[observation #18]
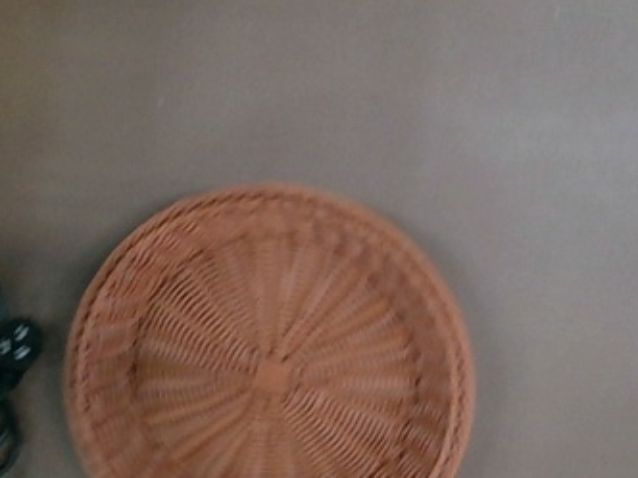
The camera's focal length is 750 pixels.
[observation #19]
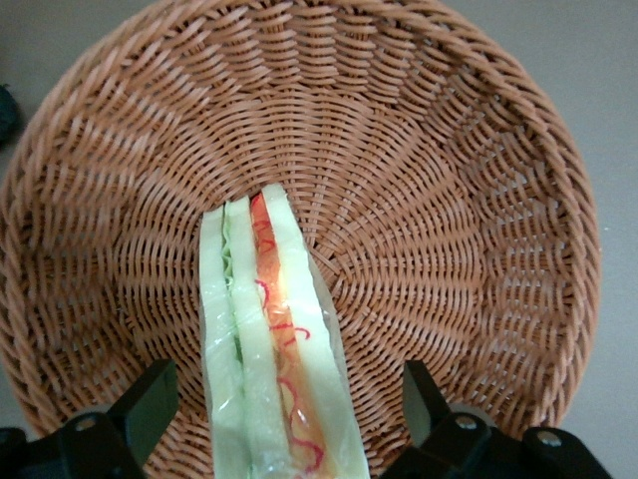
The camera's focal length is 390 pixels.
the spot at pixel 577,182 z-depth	185 millimeters
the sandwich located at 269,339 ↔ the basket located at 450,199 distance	135 millimeters
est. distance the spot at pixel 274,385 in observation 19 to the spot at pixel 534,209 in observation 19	157 millimeters
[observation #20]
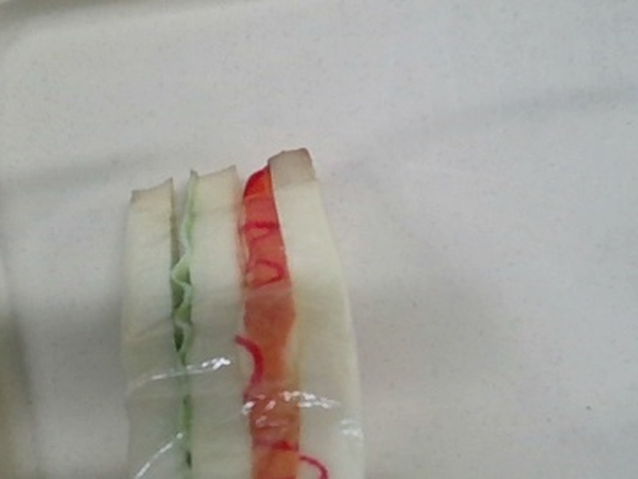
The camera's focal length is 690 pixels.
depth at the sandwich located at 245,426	123 millimeters
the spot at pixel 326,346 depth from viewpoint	133 millimeters
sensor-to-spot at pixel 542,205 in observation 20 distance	198 millimeters
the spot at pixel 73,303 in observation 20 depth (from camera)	198 millimeters
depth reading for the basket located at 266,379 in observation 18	564 millimeters
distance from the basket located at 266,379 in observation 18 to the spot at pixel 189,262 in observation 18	106 millimeters
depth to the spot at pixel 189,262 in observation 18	562 millimeters
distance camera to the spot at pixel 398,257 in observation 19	221 millimeters
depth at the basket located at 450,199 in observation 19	223 millimeters
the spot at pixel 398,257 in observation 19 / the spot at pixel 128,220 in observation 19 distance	155 millimeters
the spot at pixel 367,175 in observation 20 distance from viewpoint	198 millimeters
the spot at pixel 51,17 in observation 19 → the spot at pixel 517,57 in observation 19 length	278 millimeters
